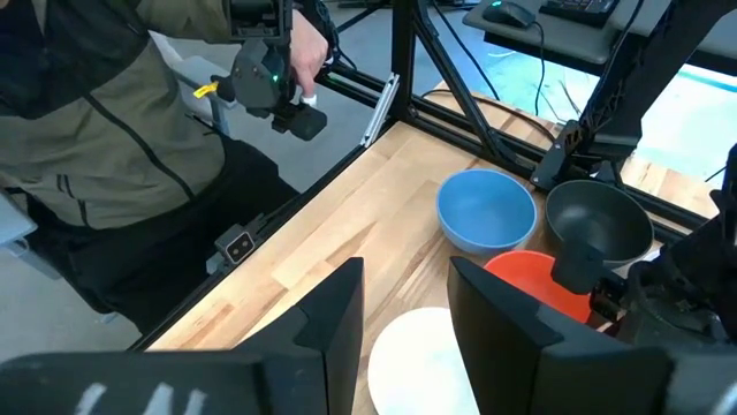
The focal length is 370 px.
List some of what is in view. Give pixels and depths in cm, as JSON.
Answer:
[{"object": "olive jacket", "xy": [104, 137], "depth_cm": 71.2}]

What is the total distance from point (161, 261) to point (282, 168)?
1.070m

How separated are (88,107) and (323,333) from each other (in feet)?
2.719

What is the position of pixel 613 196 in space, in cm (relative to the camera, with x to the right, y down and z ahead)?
(36.8, -1.8, 57.6)

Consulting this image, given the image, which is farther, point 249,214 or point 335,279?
point 249,214

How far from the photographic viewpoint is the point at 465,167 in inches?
28.05

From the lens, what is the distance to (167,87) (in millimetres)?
804

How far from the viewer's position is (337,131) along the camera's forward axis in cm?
210.1

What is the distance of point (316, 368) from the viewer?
0.053 meters

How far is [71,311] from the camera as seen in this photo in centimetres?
138.5

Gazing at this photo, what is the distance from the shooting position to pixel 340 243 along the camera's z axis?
61.2 cm

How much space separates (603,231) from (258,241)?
0.549 meters

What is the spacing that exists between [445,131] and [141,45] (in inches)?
24.49

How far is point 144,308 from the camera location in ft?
2.866

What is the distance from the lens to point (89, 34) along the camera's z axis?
2.102 ft

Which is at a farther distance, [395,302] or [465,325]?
[395,302]

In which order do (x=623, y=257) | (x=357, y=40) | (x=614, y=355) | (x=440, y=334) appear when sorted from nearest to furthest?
1. (x=614, y=355)
2. (x=440, y=334)
3. (x=623, y=257)
4. (x=357, y=40)

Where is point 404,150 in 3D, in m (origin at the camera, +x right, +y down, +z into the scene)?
(0.057, -0.115, 0.746)
